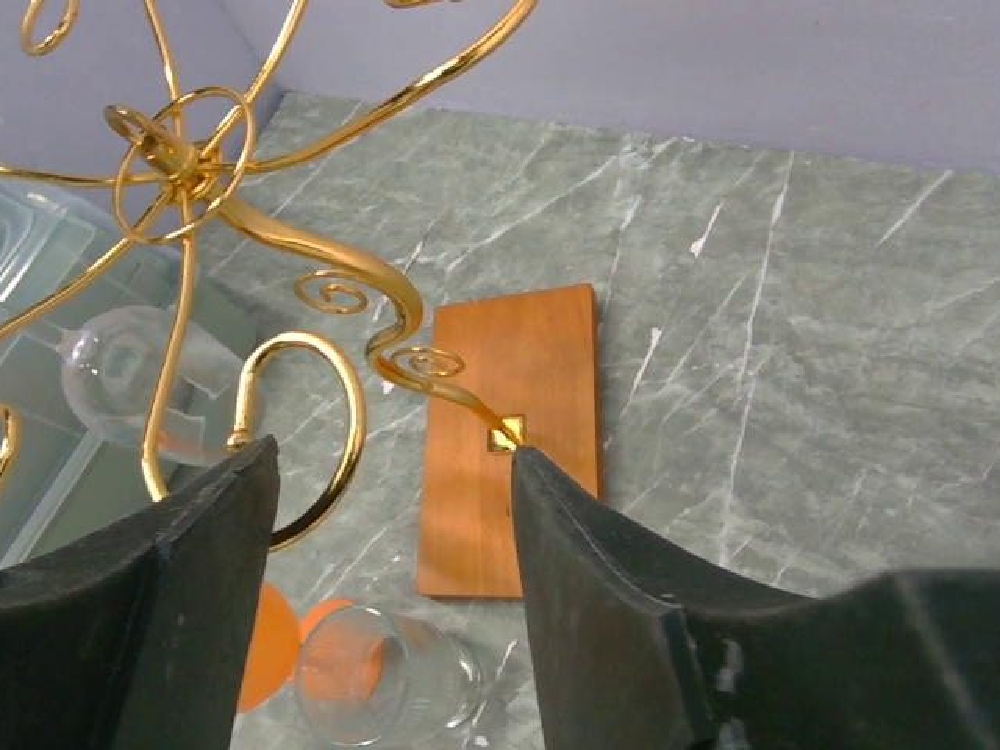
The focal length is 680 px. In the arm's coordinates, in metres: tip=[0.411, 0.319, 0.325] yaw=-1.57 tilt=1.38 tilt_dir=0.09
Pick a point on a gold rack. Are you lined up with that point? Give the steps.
Gold rack: pixel (192, 172)
Going straight down, the gripper lands at: (644, 630)
Gap right in the picture ≈ -0.068 m
Gap up in the picture ≈ 0.103 m
Picture right, in the arm's axes = (cos(yaw), sin(yaw)) = (cos(-1.57), sin(-1.57)) = (0.001, -1.000)
Picture up, in the arm's axes = (-sin(yaw), cos(yaw)) = (1.000, 0.001)
Move = gap right × picture right + gap up × picture up = -0.068 × (0.001, -1.000) + 0.103 × (1.000, 0.001) = (0.103, 0.068) m
Target = tip + move = (0.411, 0.319) + (0.103, 0.068) = (0.514, 0.387) m
Distance to move = √(0.103² + 0.068²) = 0.123 m
Lined up (within 0.02 m)? 0.123 ≥ 0.02, so no
